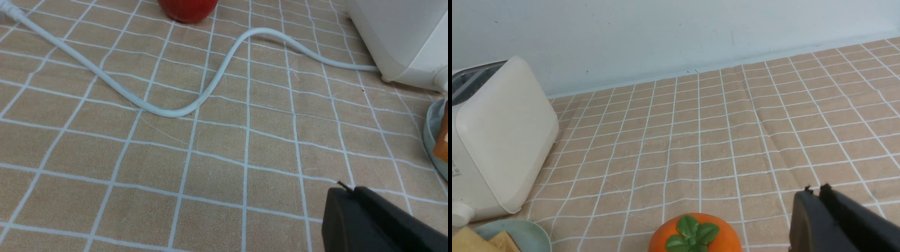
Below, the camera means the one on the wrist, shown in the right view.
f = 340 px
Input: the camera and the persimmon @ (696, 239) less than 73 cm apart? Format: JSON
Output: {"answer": true}
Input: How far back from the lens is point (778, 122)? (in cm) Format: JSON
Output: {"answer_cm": 53.9}
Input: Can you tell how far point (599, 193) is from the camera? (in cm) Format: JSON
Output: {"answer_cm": 48.9}
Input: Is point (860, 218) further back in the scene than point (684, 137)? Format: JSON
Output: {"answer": false}
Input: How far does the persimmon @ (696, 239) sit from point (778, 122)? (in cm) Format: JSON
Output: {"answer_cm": 28.8}
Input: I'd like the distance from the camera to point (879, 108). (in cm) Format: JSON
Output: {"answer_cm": 51.3}
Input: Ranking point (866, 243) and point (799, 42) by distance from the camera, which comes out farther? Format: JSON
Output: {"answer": "point (799, 42)"}
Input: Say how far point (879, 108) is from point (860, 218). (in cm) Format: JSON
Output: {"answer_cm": 49.6}
